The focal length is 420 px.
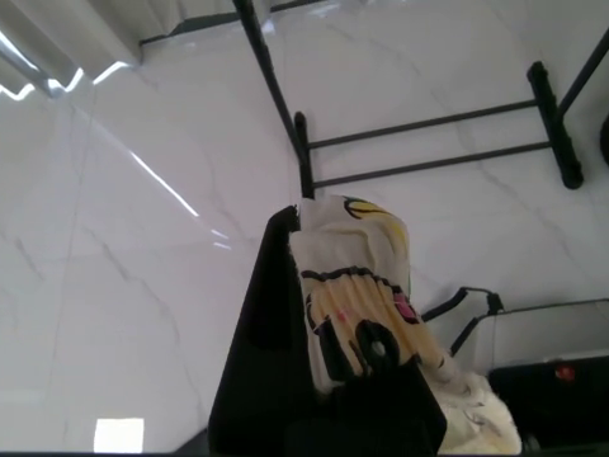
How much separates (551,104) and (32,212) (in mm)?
1765

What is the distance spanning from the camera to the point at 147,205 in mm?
1381

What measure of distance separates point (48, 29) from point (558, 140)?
168.4 cm

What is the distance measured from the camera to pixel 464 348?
2.743 feet

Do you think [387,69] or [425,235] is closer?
[425,235]

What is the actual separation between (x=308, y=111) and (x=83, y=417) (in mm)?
1195

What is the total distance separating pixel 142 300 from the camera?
1257 millimetres

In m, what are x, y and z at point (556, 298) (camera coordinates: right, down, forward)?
(0.620, 0.175, 1.070)

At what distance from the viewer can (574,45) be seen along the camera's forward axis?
1.314 m

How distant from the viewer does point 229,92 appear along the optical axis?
4.900 ft

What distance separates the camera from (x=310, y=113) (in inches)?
54.99

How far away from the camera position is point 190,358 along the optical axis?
1.164 metres

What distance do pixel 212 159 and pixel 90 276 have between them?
57.2cm

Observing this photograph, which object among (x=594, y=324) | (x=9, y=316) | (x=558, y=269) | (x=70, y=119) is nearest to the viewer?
(x=594, y=324)

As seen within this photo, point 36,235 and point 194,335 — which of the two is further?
point 36,235

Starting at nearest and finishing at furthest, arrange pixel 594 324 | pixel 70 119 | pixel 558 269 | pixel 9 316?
pixel 594 324
pixel 558 269
pixel 9 316
pixel 70 119

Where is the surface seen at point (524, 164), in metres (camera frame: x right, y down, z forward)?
(0.613, -0.180, 1.208)

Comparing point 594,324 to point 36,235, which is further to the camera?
point 36,235

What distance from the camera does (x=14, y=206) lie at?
1479 millimetres

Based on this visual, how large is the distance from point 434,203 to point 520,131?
332 mm

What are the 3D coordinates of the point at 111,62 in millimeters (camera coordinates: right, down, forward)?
(-792, -680, 1608)

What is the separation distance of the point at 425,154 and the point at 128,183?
1007mm

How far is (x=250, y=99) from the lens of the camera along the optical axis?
4.798 ft
